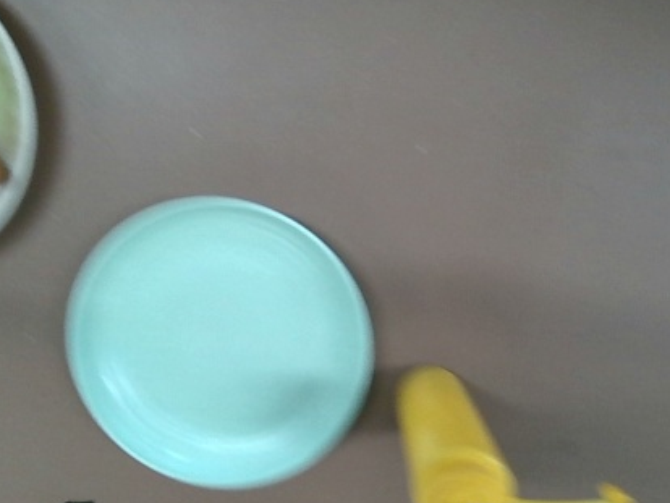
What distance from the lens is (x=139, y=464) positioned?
1.477 ft

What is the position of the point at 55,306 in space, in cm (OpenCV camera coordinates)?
(-19.5, 3.9, 43.3)

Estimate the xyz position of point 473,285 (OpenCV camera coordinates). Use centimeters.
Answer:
(9.5, 2.4, 43.1)

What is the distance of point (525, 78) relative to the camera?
1.355ft

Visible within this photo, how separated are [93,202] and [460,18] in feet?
0.884

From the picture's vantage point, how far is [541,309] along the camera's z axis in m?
0.434

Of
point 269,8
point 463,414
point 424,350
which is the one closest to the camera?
point 463,414

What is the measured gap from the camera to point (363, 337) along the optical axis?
413 millimetres

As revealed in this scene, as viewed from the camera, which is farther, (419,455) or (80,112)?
(80,112)

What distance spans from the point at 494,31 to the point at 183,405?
0.325 metres

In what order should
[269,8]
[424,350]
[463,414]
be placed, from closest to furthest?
[463,414], [269,8], [424,350]

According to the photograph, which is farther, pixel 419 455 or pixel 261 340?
pixel 261 340

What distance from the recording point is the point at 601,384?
0.440 meters

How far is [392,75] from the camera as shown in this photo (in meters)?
0.413

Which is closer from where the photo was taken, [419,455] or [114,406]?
[419,455]

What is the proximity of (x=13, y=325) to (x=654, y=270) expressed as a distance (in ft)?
1.470

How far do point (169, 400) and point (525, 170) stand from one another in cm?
29.0

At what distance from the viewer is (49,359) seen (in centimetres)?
43.9

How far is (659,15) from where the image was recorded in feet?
1.338

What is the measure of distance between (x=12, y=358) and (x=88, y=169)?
0.148 meters

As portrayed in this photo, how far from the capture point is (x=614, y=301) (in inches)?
17.04

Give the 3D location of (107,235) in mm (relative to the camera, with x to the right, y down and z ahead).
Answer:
(-155, -11, 426)

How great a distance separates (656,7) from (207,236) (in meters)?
0.322
